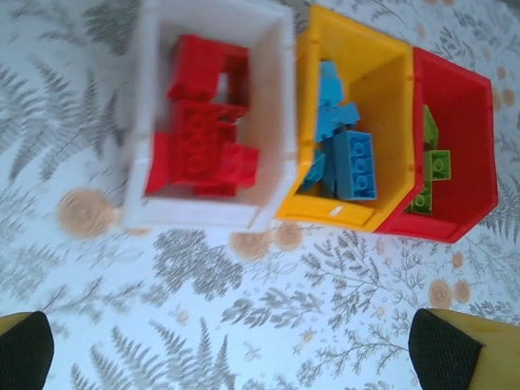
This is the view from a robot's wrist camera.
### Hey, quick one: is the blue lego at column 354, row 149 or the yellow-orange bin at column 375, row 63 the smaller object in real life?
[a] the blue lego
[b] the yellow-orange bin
a

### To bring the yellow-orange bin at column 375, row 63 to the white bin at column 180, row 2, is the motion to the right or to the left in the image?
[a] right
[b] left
b

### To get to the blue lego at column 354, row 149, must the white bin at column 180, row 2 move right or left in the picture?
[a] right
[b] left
a

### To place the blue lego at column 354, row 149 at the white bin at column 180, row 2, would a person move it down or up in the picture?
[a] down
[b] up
b

